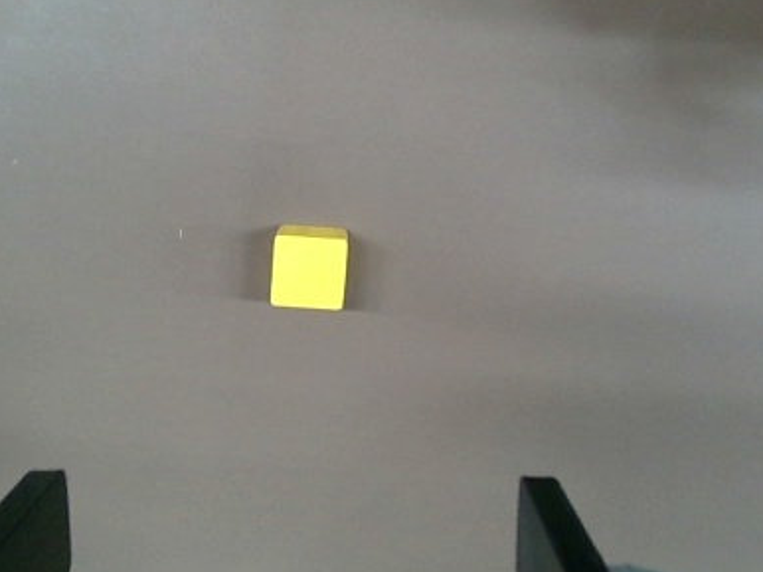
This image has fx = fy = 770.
What is the distance that the fingertips are from the yellow block seen at column 309, row 254 (mm)? No need to be exact. Just the number.
358
